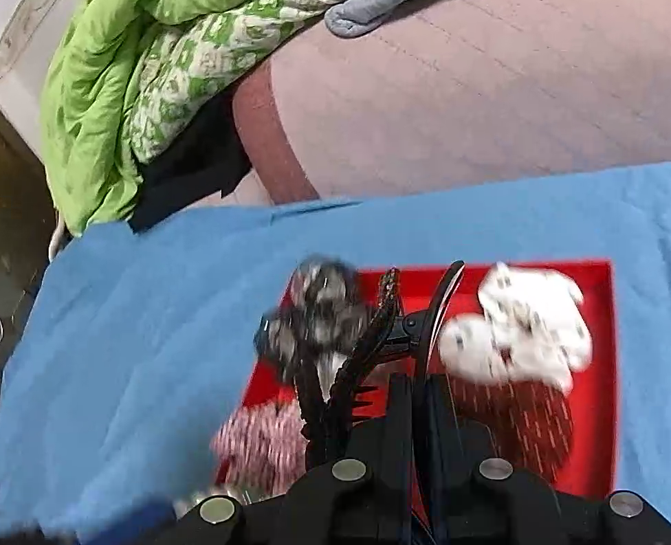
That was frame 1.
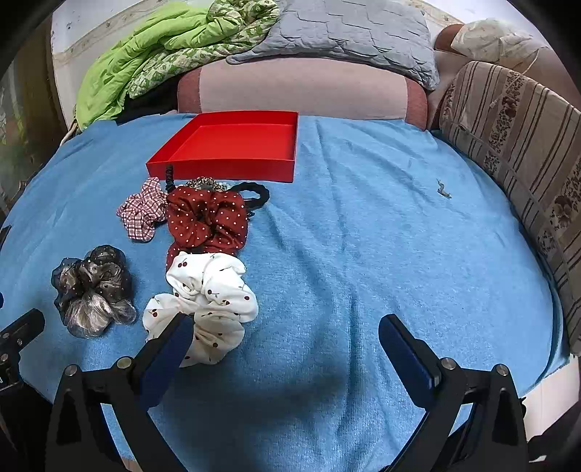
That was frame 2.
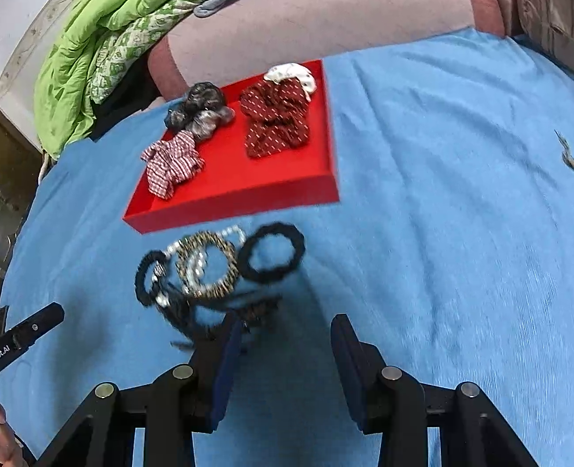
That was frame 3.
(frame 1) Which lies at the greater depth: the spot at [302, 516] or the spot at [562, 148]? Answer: The spot at [562, 148].
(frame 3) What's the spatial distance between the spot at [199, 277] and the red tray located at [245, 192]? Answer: 85 millimetres.
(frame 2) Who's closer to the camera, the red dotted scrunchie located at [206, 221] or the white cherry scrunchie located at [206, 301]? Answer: The white cherry scrunchie.
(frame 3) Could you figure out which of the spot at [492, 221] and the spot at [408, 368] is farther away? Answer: The spot at [492, 221].
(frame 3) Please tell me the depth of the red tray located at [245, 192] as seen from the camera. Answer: 226 millimetres.
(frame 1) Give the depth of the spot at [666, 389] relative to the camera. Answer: 178 millimetres.
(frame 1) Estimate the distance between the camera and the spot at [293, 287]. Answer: 296 millimetres.
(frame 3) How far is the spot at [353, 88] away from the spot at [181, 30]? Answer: 402 millimetres.
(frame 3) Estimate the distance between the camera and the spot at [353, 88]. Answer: 317 millimetres.
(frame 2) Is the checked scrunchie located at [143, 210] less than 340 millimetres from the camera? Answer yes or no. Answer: Yes.
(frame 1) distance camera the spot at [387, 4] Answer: 312 millimetres.
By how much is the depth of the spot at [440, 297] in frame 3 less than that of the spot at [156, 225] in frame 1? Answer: 427 millimetres.
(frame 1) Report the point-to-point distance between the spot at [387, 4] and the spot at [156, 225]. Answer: 438 millimetres.
